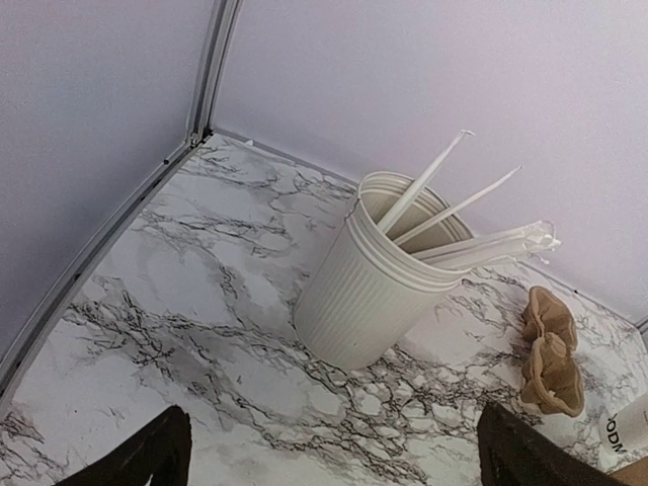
Prompt: Can you tell me whether the spot at pixel (124, 19) or the spot at pixel (196, 186) is closer to the camera?
Response: the spot at pixel (124, 19)

Prompt: Work out how far the spot at pixel (259, 233) is from the camera's viewpoint.
Response: roughly 393 millimetres

Prompt: Work out how far the spot at pixel (410, 344) is from the camera's viewpoint.
Response: roughly 362 millimetres

Prompt: Estimate the distance between the camera and the spot at pixel (512, 82).
Response: roughly 416 millimetres

